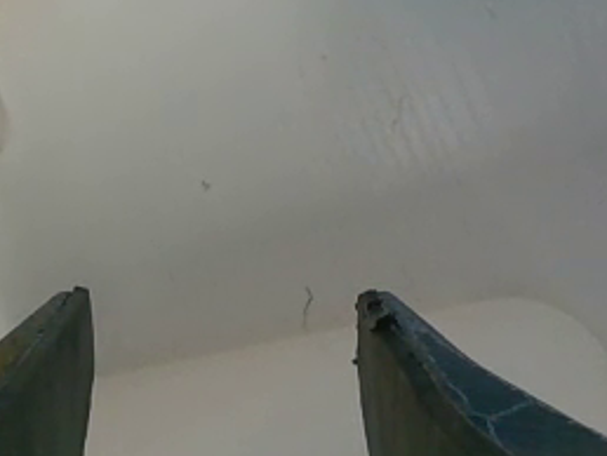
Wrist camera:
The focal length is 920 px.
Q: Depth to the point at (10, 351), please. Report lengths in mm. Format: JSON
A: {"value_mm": 112}
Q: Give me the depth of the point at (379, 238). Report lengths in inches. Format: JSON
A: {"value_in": 12.6}
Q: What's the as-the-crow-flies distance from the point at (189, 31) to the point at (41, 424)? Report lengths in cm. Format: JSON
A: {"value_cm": 24.6}
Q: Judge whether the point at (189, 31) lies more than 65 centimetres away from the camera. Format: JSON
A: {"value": false}
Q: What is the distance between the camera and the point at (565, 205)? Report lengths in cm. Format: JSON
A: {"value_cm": 28.8}
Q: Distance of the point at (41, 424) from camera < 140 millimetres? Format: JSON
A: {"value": true}
